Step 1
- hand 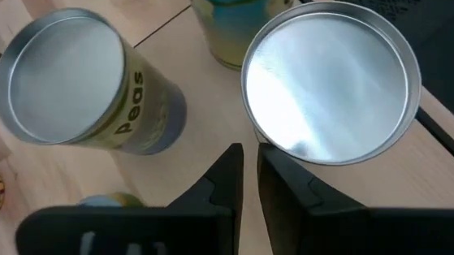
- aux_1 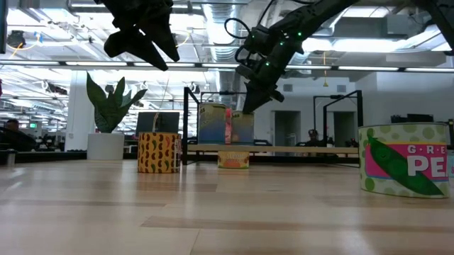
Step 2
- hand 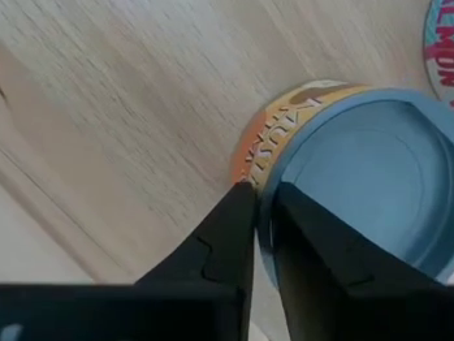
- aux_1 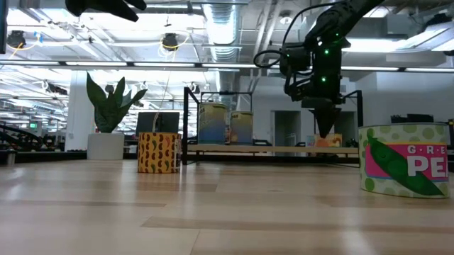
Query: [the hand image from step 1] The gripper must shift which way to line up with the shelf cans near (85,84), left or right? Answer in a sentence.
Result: The lateral correction needed for the shelf cans near (85,84) is to the left.
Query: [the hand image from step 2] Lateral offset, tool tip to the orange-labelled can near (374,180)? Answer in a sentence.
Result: The lateral move that lines the hand up with the orange-labelled can near (374,180) is 3.2 cm right.
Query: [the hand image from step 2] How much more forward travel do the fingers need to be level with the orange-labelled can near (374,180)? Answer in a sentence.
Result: For the fingertips to be even with the orange-labelled can near (374,180), the arm must advance 1.1 cm.
